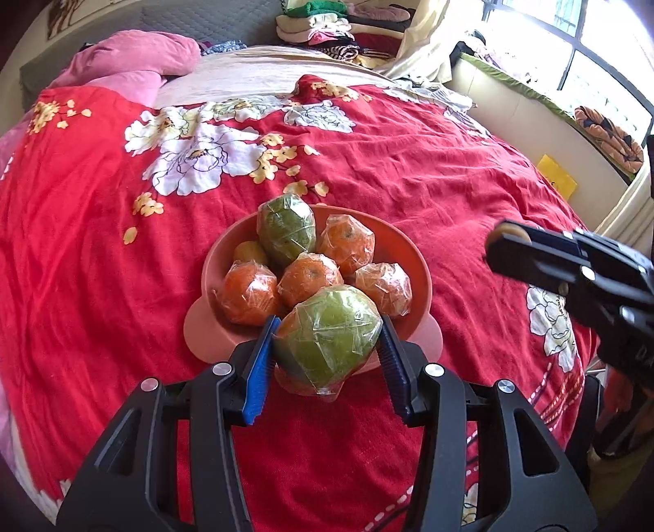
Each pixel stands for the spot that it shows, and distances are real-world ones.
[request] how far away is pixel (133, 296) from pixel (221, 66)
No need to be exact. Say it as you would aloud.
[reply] One hundred two centimetres.
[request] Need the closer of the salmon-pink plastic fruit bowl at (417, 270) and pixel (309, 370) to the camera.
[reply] Pixel (309, 370).
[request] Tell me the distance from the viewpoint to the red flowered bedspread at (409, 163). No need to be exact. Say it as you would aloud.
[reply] Twenty-eight centimetres.
